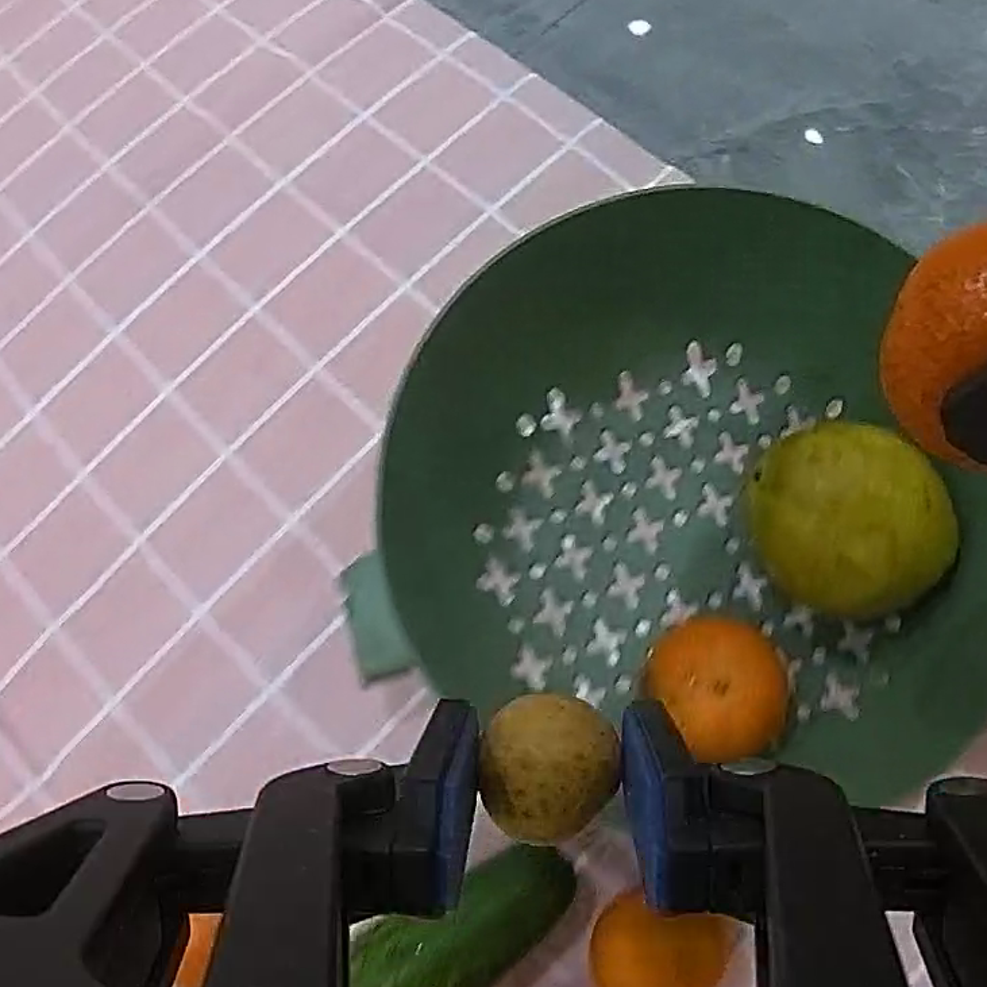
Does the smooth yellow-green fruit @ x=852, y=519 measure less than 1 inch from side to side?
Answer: no
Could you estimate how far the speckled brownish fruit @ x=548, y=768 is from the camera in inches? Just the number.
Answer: 5.6
